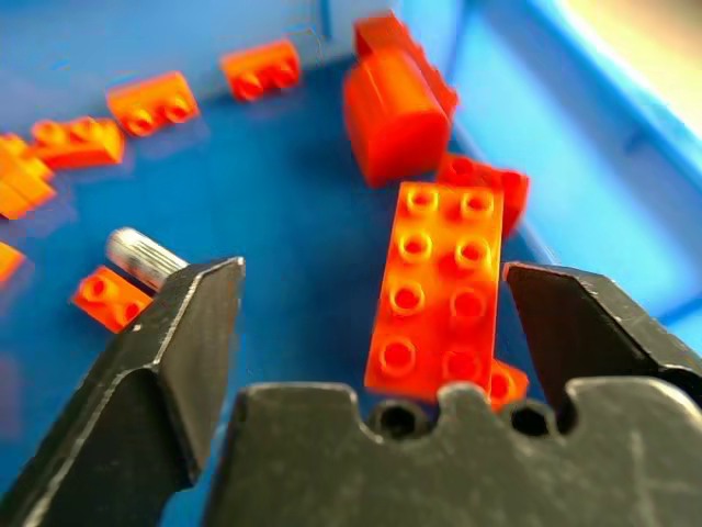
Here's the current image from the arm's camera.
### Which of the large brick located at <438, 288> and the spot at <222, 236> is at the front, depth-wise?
the large brick located at <438, 288>

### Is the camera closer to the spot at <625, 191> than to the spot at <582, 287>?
no

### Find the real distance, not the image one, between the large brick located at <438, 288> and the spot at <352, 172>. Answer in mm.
76 mm

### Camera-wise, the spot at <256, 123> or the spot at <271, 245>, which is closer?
the spot at <271, 245>

